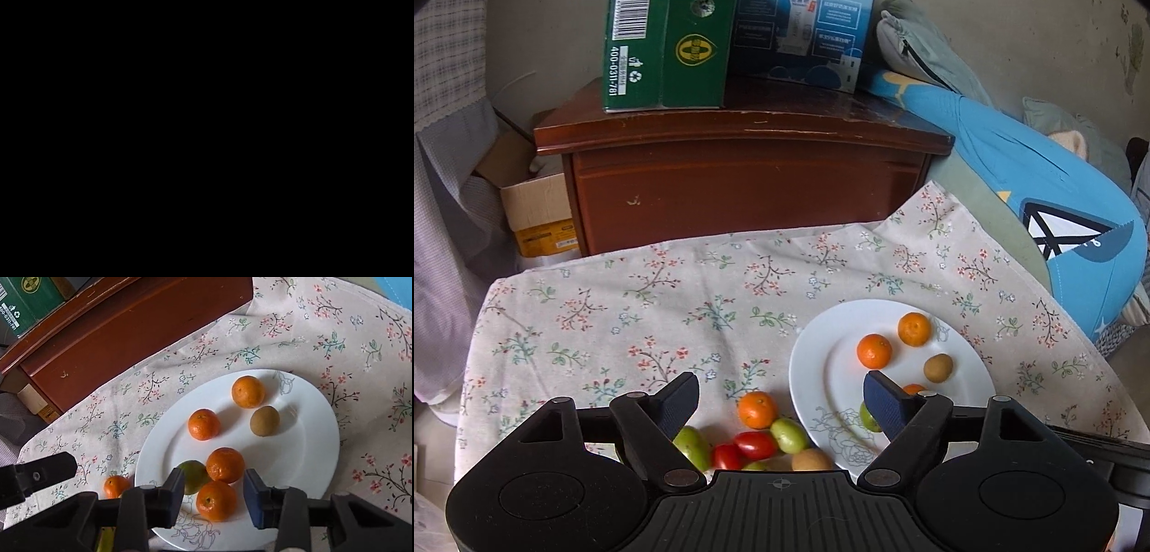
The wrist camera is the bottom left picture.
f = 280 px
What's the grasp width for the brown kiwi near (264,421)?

29 mm

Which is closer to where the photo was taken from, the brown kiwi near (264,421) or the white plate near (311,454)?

the white plate

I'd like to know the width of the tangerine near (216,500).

33 mm

